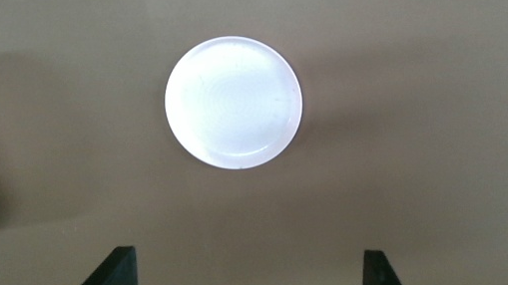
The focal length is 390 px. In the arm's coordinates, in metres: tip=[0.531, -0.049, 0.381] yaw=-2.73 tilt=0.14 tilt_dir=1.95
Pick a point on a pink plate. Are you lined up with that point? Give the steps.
Pink plate: pixel (234, 102)
Where the gripper would land: (269, 91)
Error right in the image ≈ -0.049 m
Error up in the image ≈ -0.015 m
Image right, in the arm's axes = (cos(yaw), sin(yaw)) = (cos(-2.73), sin(-2.73)) = (-0.916, -0.400)
Image up, in the arm's axes = (-sin(yaw), cos(yaw)) = (0.400, -0.916)
Move = error right × image right + error up × image up = -0.049 × (-0.916, -0.400) + (-0.015) × (0.400, -0.916) = (0.039, 0.033) m
New position = tip + move = (0.531, -0.049) + (0.039, 0.033) = (0.570, -0.016) m
Distance to move = √(0.039² + 0.033²) = 0.051 m
Lined up (within 0.02 m)? 0.051 ≥ 0.02, so no
